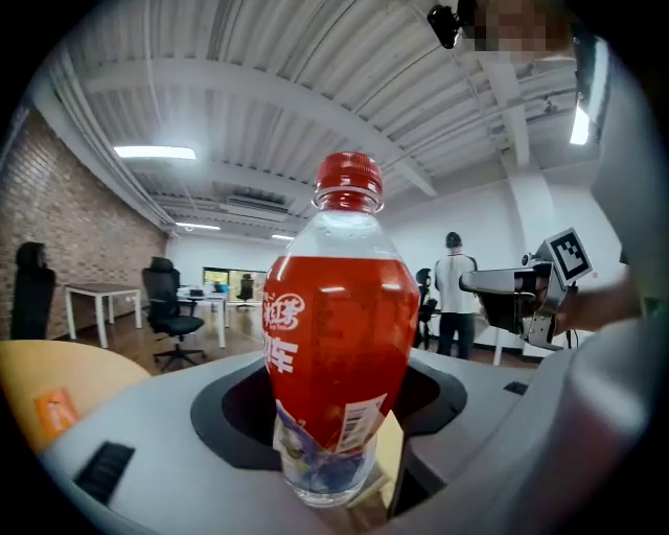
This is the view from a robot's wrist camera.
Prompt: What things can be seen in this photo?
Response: A drink bottle, office chairs, tables, people, ceiling lights, a gripper device with a square marker, and a small orange packet.

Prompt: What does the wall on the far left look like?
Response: It has a brick pattern in brownish tones.

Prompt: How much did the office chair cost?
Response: The photo can't show that.

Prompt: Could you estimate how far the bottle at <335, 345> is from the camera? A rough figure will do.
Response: approx. 5 centimeters

